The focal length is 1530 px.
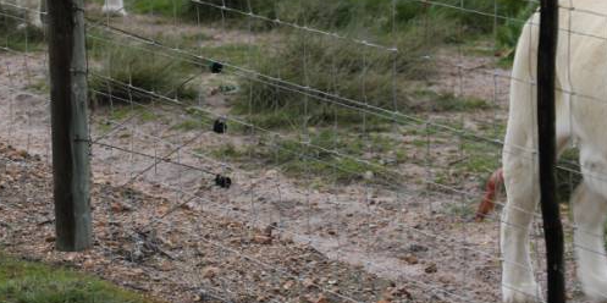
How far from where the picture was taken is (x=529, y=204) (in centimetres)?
596

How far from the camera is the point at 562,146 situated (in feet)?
20.0

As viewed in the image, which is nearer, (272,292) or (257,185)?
(272,292)

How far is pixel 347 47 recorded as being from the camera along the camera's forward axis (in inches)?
365

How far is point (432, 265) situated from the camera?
6.40 metres

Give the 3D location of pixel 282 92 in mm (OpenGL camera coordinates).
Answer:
(-118, 337, -8724)

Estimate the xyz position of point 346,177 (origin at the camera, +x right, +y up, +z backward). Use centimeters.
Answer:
(21, -13, -760)

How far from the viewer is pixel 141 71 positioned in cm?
909

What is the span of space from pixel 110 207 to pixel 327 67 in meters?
2.52

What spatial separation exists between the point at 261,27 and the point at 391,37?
1147mm

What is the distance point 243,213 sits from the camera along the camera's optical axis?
697 cm

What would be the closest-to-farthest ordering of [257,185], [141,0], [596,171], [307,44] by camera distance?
1. [596,171]
2. [257,185]
3. [307,44]
4. [141,0]

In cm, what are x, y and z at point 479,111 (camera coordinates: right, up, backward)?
(102, 23, -885)

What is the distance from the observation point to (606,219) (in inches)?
253

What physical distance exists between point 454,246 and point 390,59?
293cm

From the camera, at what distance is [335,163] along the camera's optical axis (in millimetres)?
7776

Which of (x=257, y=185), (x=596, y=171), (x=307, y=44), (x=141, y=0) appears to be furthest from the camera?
(x=141, y=0)

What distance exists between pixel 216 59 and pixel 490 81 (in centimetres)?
175

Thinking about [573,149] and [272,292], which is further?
[573,149]

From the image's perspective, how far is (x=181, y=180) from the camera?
7488 millimetres

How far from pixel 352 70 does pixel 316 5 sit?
1416 mm

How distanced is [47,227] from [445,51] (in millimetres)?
4281

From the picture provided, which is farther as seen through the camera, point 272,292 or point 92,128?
point 92,128
